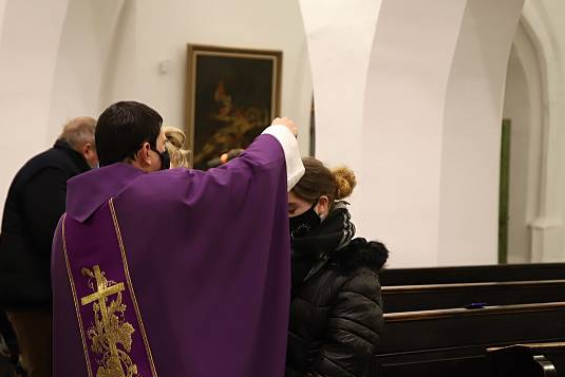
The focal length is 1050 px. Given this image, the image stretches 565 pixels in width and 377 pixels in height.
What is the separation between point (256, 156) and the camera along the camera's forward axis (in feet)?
10.9

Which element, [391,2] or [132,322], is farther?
[391,2]

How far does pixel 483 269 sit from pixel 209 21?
6.50m

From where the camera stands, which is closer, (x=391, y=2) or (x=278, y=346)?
(x=278, y=346)

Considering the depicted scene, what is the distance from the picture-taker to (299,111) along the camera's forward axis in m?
12.5

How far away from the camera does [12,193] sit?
17.0ft

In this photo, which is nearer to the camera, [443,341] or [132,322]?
[132,322]

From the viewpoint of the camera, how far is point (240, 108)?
12.1 m

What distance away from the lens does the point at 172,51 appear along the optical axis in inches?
459

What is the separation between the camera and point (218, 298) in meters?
3.24

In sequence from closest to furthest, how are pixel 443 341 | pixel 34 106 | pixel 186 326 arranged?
pixel 186 326, pixel 443 341, pixel 34 106

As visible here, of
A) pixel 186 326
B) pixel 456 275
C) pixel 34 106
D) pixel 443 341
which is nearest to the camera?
pixel 186 326

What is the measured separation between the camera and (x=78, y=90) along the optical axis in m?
10.2

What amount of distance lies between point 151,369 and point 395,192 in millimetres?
3308

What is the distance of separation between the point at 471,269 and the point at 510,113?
6.89 metres

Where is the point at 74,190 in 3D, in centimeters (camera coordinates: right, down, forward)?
(-67, 1, 341)

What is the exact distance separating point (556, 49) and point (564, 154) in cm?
116

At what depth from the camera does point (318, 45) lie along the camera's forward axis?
667 cm

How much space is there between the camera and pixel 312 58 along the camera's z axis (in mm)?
6671

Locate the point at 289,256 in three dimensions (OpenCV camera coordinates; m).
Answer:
(0.02, 0.21, 3.33)

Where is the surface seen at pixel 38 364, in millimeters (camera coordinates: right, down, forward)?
(-1185, 857, 5126)

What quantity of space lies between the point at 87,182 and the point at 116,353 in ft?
1.80

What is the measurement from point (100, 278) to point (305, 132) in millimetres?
9421
